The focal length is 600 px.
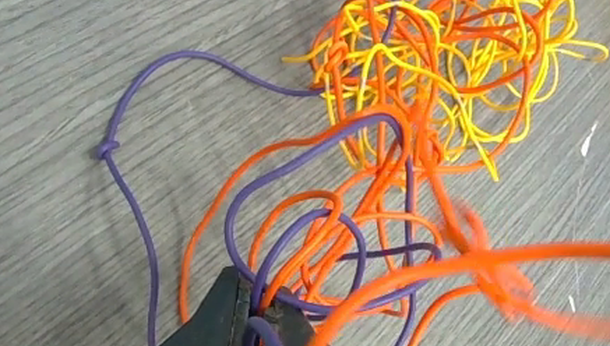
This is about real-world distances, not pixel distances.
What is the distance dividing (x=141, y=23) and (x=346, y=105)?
0.257ft

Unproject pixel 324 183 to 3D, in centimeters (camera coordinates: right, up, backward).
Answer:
(0.7, -0.4, -21.6)

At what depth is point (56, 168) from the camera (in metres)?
0.162

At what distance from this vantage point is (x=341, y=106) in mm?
215

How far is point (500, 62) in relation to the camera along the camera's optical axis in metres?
0.281

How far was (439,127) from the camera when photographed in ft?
0.832

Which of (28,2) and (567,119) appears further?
(567,119)

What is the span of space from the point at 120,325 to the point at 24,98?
0.222 feet

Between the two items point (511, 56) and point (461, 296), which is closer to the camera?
point (461, 296)

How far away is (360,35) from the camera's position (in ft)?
0.733

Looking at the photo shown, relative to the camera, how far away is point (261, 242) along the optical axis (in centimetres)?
19.6

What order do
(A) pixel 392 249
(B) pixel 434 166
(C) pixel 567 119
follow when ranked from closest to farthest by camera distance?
(A) pixel 392 249
(B) pixel 434 166
(C) pixel 567 119

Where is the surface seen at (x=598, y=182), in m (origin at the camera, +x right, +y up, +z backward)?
(0.156, -0.005, -0.330)

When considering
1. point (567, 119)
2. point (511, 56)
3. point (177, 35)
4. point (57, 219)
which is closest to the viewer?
point (57, 219)

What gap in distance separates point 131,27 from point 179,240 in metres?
0.066

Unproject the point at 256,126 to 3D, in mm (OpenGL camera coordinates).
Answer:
(-17, 15, -204)

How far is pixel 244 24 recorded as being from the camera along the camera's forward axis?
208 mm

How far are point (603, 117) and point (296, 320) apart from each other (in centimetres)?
29.0

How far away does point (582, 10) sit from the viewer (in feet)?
1.138

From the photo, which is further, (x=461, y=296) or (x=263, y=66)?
(x=461, y=296)

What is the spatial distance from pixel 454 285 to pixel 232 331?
0.164m

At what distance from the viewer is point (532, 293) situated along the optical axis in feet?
0.919

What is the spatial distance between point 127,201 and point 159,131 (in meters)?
0.024
